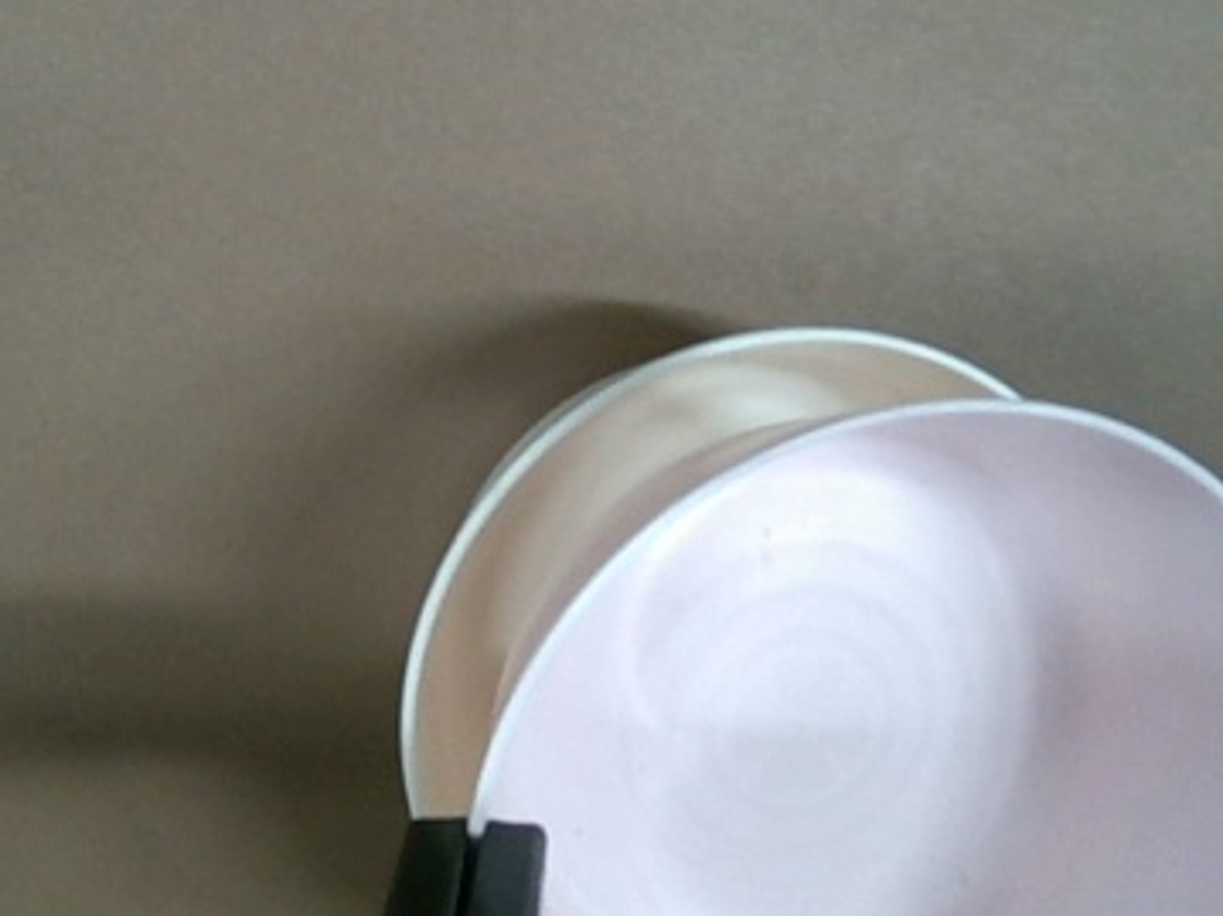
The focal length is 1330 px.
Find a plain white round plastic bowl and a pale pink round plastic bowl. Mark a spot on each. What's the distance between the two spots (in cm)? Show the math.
Plain white round plastic bowl: at (580, 492), depth ~ 21.8 cm
Pale pink round plastic bowl: at (921, 764), depth ~ 21.0 cm
Offset in the image plane ~ 6.9 cm
Depth offset = 21.8 - 21.0 = 0.8 cm
Straight-line distance = sqrt(offset in the image plane**2 + depth offset**2) = sqrt(6.9**2 + 0.8**2) = 6.9 cm
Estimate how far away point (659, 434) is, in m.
0.22
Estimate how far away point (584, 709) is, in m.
0.20
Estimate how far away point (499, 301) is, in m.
0.21
